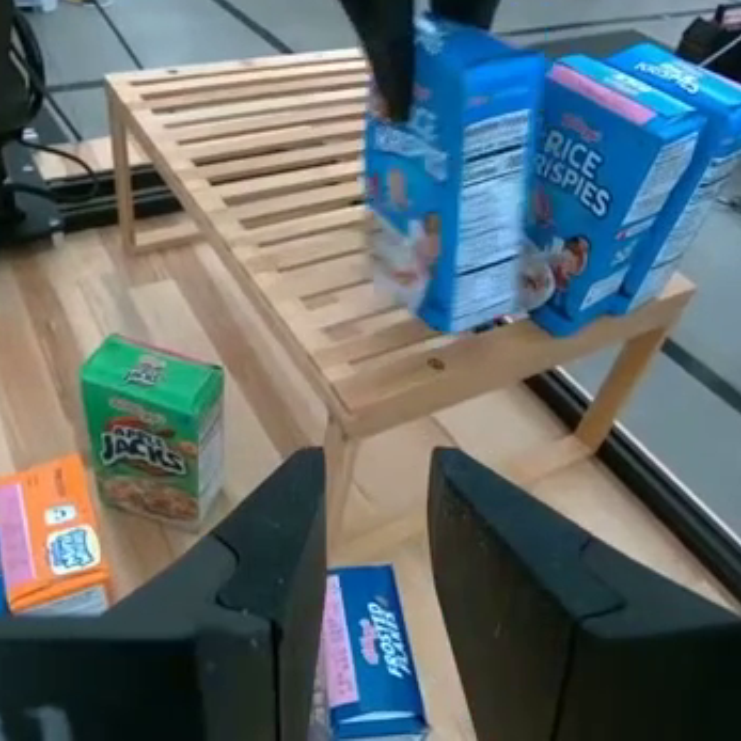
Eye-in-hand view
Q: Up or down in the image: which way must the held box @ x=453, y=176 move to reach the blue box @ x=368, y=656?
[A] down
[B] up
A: A
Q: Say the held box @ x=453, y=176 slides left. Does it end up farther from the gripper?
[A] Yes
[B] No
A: B
